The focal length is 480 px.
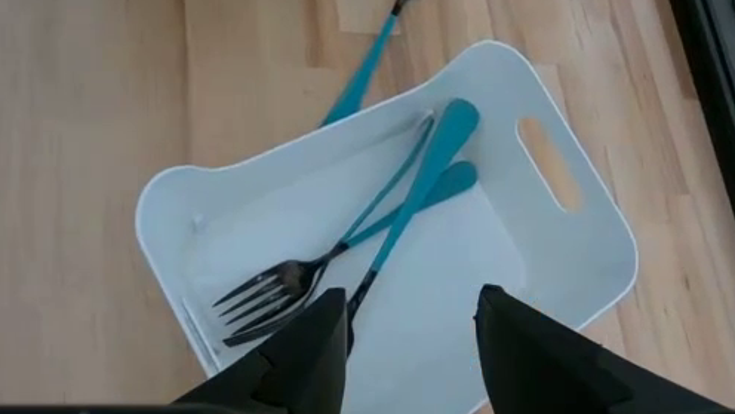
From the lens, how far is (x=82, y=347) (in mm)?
222

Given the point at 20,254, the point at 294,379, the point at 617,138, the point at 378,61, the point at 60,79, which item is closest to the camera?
the point at 294,379

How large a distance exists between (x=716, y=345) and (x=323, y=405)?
363 millimetres

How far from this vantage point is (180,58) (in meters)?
0.274

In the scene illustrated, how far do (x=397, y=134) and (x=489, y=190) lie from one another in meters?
0.067

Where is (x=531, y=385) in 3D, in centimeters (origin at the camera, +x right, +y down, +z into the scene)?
(2.7, 2.9, 7.7)

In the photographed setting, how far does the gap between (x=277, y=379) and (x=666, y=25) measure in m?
0.459

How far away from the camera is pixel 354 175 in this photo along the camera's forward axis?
10.98 inches

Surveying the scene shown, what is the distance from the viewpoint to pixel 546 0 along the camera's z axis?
0.367 m

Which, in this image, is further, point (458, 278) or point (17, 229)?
point (458, 278)

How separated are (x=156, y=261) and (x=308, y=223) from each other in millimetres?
103

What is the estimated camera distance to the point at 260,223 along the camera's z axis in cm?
25.7

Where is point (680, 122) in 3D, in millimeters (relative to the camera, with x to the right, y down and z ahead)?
(247, -67, 375)

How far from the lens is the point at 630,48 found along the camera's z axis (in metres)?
0.380

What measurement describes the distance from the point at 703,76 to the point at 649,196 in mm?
125

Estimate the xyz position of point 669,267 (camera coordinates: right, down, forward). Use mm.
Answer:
(214, 43, 334)

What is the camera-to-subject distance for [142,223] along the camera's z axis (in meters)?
0.170

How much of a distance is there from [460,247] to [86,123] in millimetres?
215

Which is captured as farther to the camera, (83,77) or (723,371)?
(723,371)

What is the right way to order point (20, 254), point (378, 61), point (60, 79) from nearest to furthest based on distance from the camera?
point (20, 254), point (60, 79), point (378, 61)

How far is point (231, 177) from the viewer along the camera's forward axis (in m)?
0.215

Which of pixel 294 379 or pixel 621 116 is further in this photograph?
pixel 621 116

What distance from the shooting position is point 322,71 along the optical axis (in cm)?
29.7
